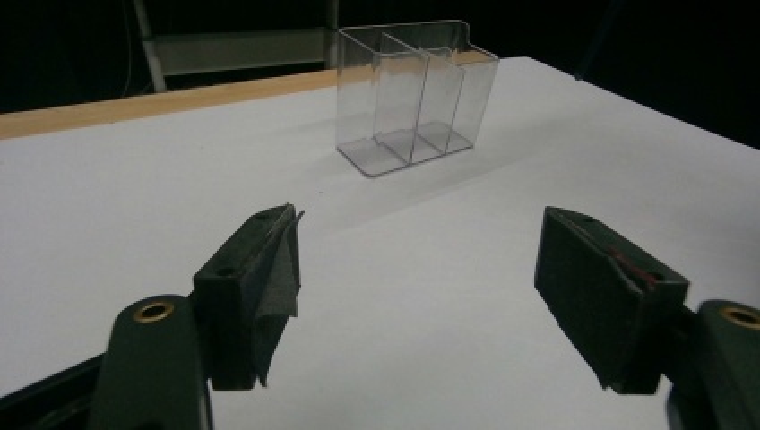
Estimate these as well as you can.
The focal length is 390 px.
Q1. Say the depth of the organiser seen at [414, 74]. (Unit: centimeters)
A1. 28

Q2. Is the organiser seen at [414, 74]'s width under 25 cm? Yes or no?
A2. Yes.

